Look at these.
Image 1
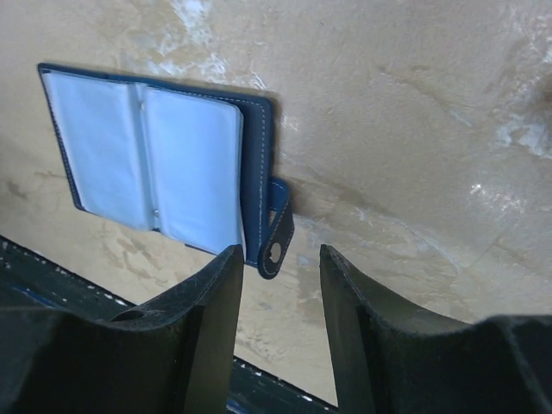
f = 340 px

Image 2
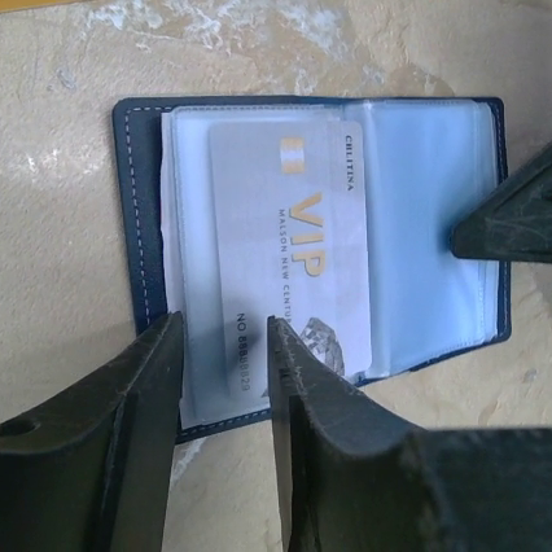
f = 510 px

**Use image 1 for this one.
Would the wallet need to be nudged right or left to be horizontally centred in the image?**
right

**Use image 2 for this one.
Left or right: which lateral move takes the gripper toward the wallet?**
right

